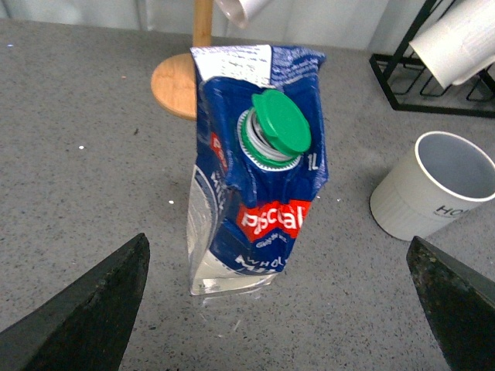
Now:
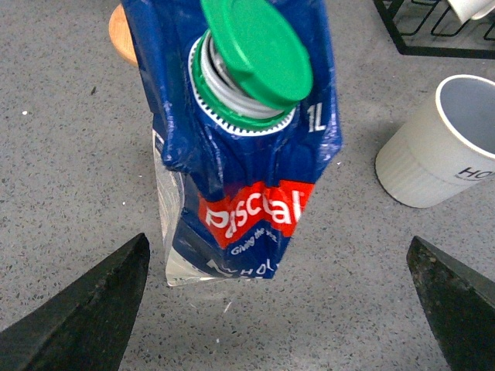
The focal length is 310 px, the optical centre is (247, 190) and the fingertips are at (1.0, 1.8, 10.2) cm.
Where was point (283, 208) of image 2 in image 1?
[291, 218]
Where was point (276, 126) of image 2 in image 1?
[288, 166]
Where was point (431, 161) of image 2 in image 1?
[413, 200]
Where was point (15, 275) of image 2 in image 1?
[67, 277]
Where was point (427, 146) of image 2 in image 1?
[409, 187]
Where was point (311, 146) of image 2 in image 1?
[309, 178]
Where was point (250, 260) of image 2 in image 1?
[267, 254]
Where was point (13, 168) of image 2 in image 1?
[70, 191]
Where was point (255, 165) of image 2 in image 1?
[274, 189]
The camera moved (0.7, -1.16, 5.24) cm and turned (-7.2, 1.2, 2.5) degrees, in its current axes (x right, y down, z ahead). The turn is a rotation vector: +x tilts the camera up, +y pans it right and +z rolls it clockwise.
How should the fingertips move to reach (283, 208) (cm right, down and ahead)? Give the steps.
Same point in image 1: (291, 218)
Lens distortion: small
With the camera's turn undone = (291, 218) rotated by (7.2, -1.2, -2.5) degrees = (285, 177)
Shift in y = 177 − 208 = -31 px
Pixels from centre = 177 − 190 = -13 px
Depth = (focal length × move down − pixels from centre × move ahead) / shift = (310 × (-1.16) − (-13) × 5.24) / (-31) = (-359.6 − (-68.12)) / (-31) = -291.48 / (-31) = 9.4 cm
Right of the camera = (x − centre x) × depth / focal length = (283 − 247) × 9.4 / 310 = 1.1 cm
Down from the camera = (y − centre y) × depth / focal length = (208 − 190) × 9.4 / 310 = 0.5 cm
From the fingertips = (right, down, depth) − fingertips = (1.1, 0.5, 9.4) − (1.0, 1.8, 10.2) = (0.1, -1.3, -0.8) cm
Between the fingers? maybe
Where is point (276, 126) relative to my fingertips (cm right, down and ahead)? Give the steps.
Same point in image 1: (288, 166)
Lens distortion: small
With the camera's turn undone = (288, 166) rotated by (7.2, -1.2, -2.5) degrees = (280, 125)
Shift in x = 280 − 276 = 4 px, too small to triangulate
Depth ≈ 8.4 cm
Right of the camera = (x − centre x) × depth / focal length = (276 − 247) × 8.4 / 310 = 0.8 cm
Down from the camera = (y − centre y) × depth / focal length = (126 − 190) × 8.4 / 310 = -1.7 cm
From the fingertips = (right, down, depth) − fingertips = (0.8, -1.7, 8.4) − (1.0, 1.8, 10.2) = (-0.2, -3.5, -1.8) cm
Between the fingers? no
